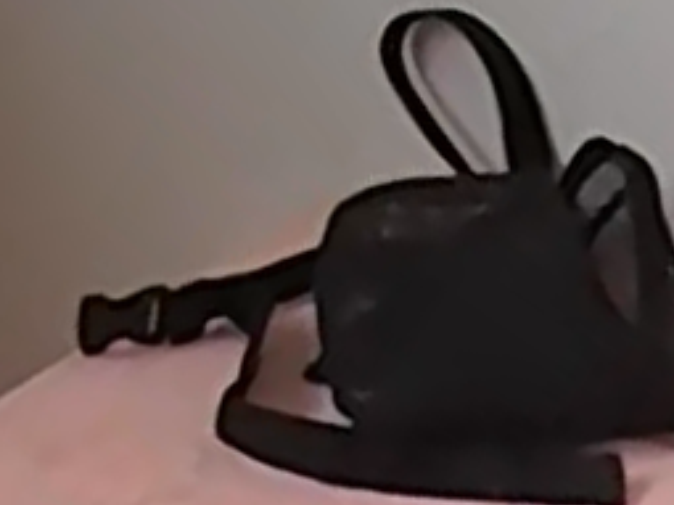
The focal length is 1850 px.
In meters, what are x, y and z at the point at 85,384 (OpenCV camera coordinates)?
(-0.105, 0.056, 0.778)

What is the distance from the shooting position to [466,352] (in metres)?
0.743

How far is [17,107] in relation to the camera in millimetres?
1211

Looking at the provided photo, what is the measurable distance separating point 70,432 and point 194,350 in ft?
0.282

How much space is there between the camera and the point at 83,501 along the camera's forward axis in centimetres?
68.8

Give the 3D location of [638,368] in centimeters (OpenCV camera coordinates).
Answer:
(12.2, 4.7, 74.8)

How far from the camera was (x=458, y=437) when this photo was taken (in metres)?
0.719

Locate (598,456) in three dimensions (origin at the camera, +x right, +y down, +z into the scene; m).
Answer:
(0.103, 0.080, 0.721)

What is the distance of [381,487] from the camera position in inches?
27.91

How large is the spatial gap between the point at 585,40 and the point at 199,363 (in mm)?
478

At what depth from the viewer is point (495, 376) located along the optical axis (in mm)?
737

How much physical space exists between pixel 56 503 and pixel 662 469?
9.28 inches

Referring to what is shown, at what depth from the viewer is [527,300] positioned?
0.775 metres

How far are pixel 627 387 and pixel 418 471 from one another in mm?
97

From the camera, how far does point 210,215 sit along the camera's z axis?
1.259 m

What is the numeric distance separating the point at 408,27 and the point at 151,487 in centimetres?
34.2

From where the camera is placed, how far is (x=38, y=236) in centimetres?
125.3
